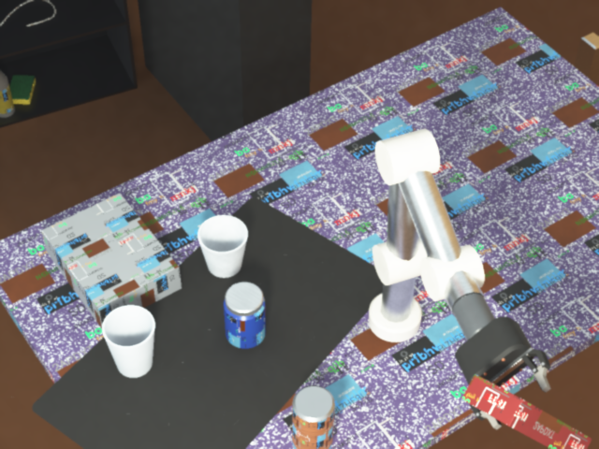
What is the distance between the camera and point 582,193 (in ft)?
7.537

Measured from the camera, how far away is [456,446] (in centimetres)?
285.4

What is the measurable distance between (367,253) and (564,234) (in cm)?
37.8

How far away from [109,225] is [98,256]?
0.073 m

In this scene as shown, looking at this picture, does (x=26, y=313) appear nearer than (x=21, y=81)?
Yes

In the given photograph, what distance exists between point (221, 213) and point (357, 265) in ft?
0.928

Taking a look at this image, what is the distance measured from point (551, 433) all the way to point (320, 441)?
0.422 m

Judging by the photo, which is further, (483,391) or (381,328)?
(381,328)

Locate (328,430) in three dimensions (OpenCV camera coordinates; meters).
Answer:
(0.045, 0.325, 1.862)

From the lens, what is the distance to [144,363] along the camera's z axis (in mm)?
1984

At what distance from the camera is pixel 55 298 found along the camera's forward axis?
2117mm

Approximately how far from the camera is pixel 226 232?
2.158 metres

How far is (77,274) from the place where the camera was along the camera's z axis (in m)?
2.072

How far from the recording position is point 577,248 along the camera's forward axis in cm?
220.7

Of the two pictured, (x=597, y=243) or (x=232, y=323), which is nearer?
(x=232, y=323)

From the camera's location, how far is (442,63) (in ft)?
8.323

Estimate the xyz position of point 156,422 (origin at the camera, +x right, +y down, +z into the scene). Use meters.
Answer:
(-0.236, 0.327, 1.955)
